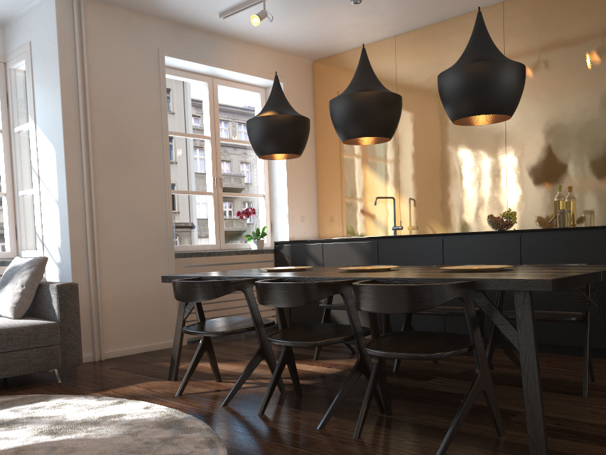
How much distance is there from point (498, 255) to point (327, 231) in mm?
2372

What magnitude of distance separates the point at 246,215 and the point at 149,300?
1.37 metres

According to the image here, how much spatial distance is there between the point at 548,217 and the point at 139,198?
10.9 ft

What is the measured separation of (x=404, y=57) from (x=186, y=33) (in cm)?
203

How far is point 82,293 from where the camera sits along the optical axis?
4694 mm

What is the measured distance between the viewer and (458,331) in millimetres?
4809

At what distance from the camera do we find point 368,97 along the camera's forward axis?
11.0 feet

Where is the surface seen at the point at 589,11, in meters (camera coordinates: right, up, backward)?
(2.16, 1.62, -4.88)

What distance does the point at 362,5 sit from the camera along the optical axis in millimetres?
5296

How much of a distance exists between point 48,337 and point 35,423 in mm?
1027

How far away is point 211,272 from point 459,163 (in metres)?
2.66

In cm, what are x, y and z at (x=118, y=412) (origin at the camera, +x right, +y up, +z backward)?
(-96, -95, -311)

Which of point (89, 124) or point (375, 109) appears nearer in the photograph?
point (375, 109)

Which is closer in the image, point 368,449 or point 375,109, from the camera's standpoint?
point 368,449

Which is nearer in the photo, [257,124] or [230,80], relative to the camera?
[257,124]

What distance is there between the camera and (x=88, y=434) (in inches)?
108

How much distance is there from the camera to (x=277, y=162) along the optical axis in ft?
21.3

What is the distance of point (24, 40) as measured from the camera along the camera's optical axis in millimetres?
5073

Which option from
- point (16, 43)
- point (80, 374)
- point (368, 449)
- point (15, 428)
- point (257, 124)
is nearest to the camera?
point (368, 449)

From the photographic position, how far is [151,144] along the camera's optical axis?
206 inches

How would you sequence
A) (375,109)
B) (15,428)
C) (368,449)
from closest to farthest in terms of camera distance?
(368,449), (15,428), (375,109)

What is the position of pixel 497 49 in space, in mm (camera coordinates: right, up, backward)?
(919, 833, -3027)

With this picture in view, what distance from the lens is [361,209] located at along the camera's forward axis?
20.8 ft
